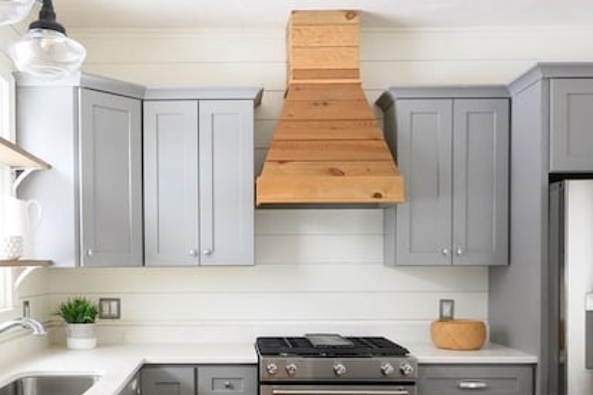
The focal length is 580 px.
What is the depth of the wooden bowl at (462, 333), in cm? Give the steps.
Endpoints: (430, 335), (487, 335)
True span ≈ 31.0 cm
Apparent span = 487 - 430 = 57 px
Distance from the camera = focal length * true span / apparent span = 580 * 31.0 / 57 = 315.4 cm
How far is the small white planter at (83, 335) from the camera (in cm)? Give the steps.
Endpoints: (66, 338), (97, 338)
True span ≈ 17.6 cm
Apparent span = 97 - 66 = 31 px
Distance from the camera = focal length * true span / apparent span = 580 * 17.6 / 31 = 329.3 cm
